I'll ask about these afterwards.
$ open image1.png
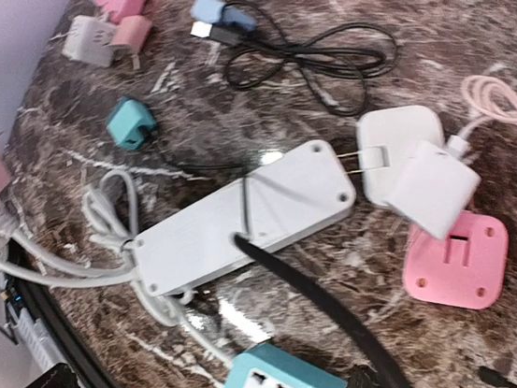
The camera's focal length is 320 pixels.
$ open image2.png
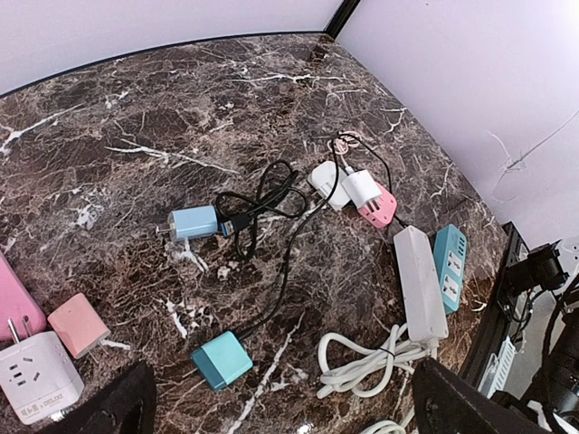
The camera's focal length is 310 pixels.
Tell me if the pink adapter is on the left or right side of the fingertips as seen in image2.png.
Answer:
left
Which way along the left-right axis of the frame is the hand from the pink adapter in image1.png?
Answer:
left
